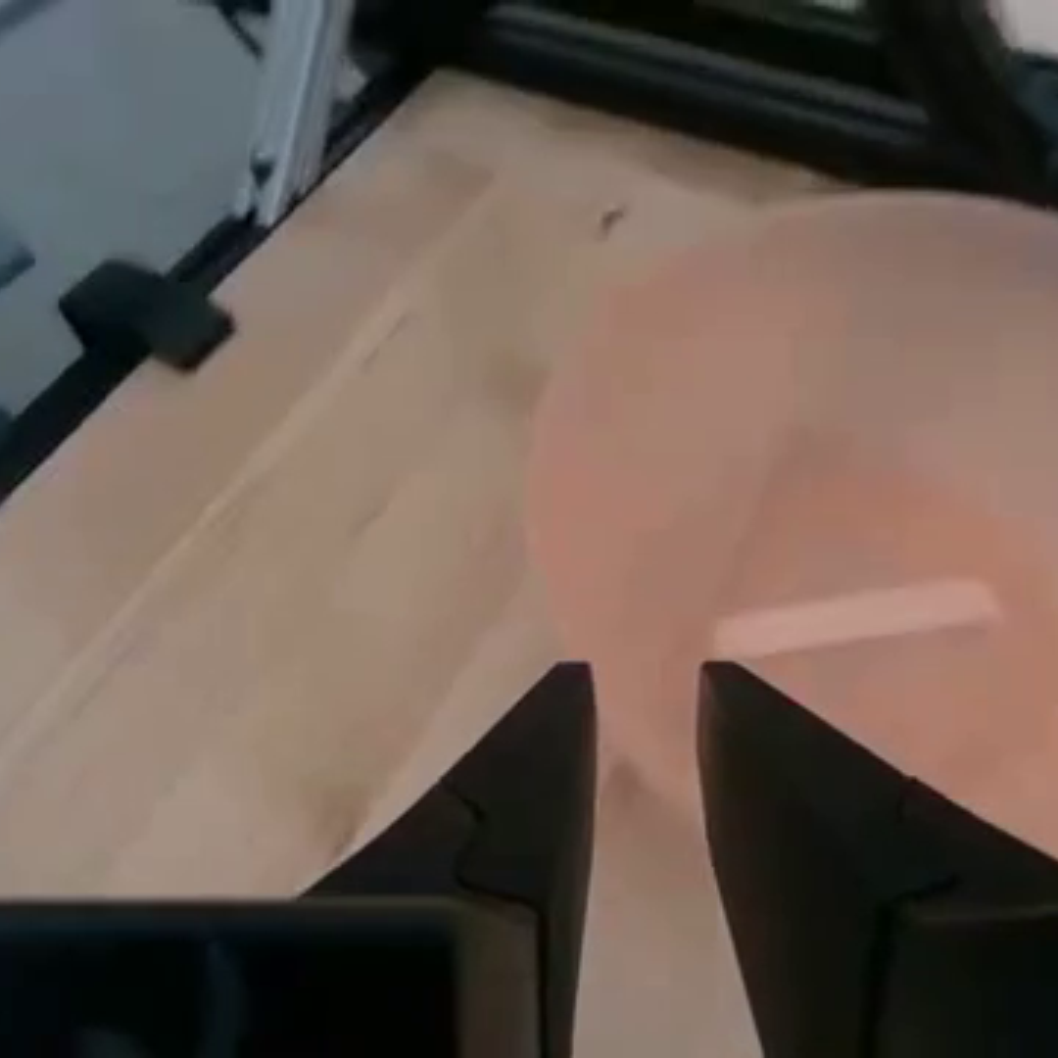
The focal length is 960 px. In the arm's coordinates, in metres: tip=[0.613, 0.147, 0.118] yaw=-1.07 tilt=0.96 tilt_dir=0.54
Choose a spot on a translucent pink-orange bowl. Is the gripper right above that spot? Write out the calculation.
Translucent pink-orange bowl: pixel (1018, 559)
Spot straight below the gripper: (647, 930)
Error right in the image ≈ 0.104 m
Error up in the image ≈ 0.095 m
Image right, in the arm's axes = (cos(yaw), sin(yaw)) = (cos(-1.07), sin(-1.07)) = (0.480, -0.877)
Image up, in the arm's axes = (-sin(yaw), cos(yaw)) = (0.877, 0.480)
Move = error right * image right + error up * image up = 0.104 * (0.480, -0.877) + 0.095 * (0.877, 0.480) = (0.133, -0.046) m
Target = tip + move = (0.613, 0.147) + (0.133, -0.046) = (0.746, 0.101) m
Length of the move = sqrt(0.133^2 + (-0.046)^2) = 0.141 m
Lined up (within 0.02 m)? 0.141 >= 0.02, so no
